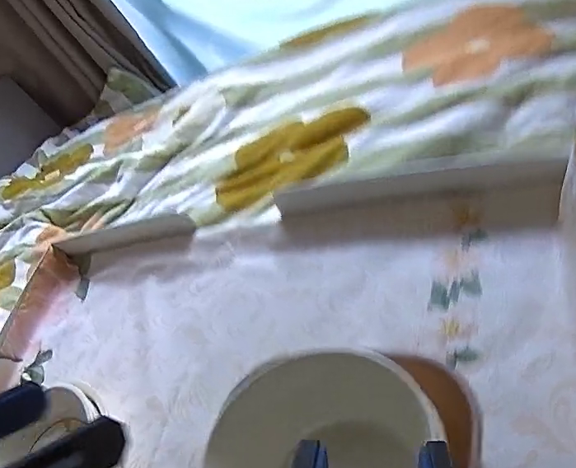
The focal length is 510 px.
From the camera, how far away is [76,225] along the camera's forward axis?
1176 mm

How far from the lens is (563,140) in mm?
635

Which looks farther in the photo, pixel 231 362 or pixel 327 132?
pixel 327 132

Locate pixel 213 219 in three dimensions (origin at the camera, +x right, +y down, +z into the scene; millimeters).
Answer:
(-130, -27, 886)

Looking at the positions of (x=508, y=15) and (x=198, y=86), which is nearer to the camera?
(x=508, y=15)

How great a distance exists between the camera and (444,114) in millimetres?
775

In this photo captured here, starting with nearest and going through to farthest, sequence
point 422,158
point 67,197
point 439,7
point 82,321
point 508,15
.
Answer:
1. point 82,321
2. point 422,158
3. point 508,15
4. point 439,7
5. point 67,197

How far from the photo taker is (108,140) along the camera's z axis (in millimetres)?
1408

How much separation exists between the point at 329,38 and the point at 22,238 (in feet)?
2.93

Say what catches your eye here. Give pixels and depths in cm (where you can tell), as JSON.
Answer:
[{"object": "brown plate", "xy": [451, 395], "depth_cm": 20.1}, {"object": "white bowl", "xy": [269, 452]}]

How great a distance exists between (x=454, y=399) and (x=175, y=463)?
0.23 m

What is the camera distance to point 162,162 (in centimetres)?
115.0

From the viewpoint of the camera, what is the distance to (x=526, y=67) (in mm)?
770

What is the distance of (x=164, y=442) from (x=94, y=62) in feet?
5.32

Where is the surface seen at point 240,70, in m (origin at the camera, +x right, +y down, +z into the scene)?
(-0.129, -0.414, 1.230)

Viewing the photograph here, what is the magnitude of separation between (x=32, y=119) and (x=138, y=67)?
42.9 cm

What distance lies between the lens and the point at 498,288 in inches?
12.15

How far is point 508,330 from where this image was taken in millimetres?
284
